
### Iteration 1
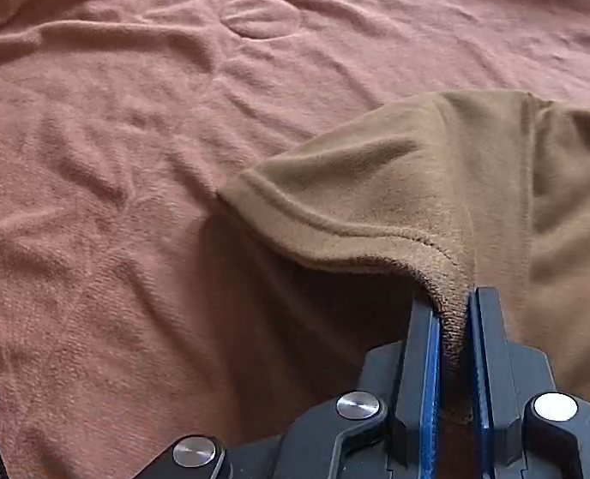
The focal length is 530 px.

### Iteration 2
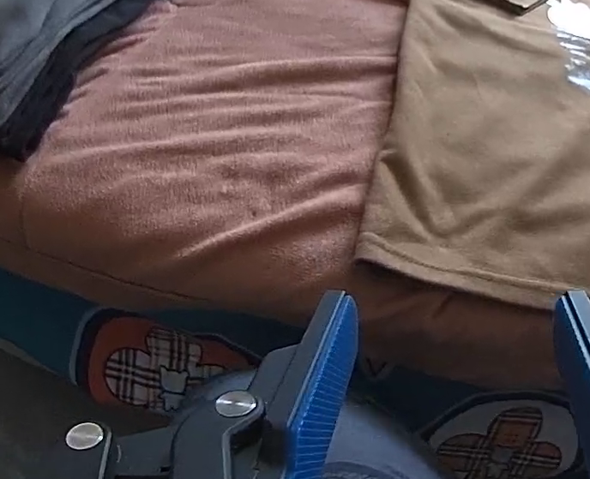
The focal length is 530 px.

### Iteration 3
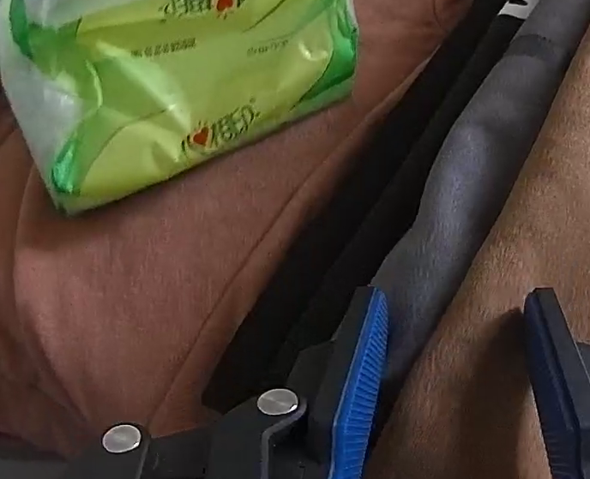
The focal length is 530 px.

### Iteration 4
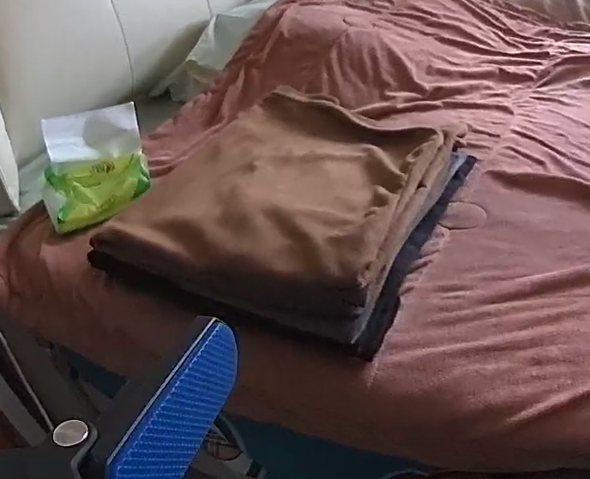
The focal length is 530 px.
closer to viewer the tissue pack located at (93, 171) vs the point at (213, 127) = The tissue pack located at (93, 171).
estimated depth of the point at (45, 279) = 21.1 inches.
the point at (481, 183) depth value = 23.2 inches.
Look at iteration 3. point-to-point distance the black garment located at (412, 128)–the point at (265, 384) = 3.8 inches.
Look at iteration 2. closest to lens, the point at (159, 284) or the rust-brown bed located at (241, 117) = The point at (159, 284).
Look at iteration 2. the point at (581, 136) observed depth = 13.7 inches.
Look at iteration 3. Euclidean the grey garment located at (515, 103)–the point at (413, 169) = 1.5 inches.
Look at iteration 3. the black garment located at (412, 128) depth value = 6.9 inches.
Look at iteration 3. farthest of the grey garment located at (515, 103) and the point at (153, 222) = The point at (153, 222).
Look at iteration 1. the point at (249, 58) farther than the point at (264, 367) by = 3.8 inches.
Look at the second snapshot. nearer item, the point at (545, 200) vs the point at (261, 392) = The point at (261, 392).
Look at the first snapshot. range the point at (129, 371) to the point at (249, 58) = 7.5 inches.
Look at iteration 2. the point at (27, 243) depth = 10.9 inches.
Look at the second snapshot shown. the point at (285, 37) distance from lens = 15.3 inches.
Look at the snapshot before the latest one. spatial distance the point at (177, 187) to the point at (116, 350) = 2.5 inches.
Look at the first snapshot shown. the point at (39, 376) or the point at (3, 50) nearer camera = The point at (39, 376).
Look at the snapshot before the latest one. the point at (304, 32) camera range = 6.7 inches.
